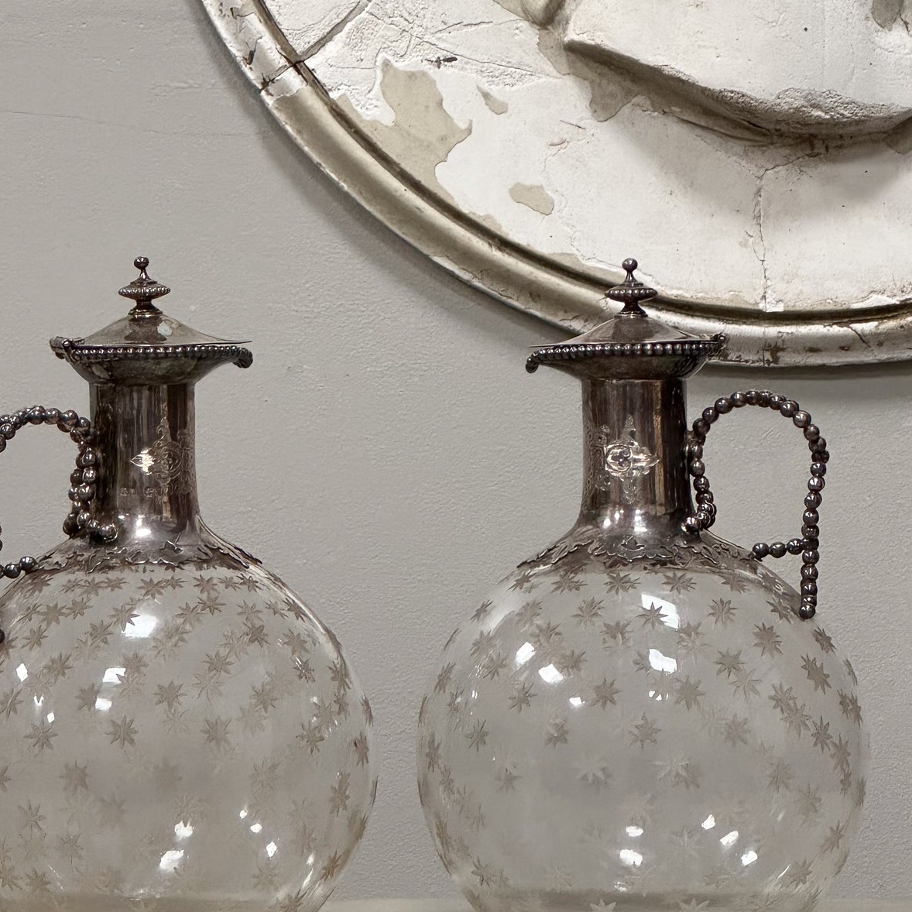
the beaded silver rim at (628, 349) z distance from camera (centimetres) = 89
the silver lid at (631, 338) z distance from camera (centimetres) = 89
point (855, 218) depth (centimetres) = 114
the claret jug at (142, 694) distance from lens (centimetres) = 86
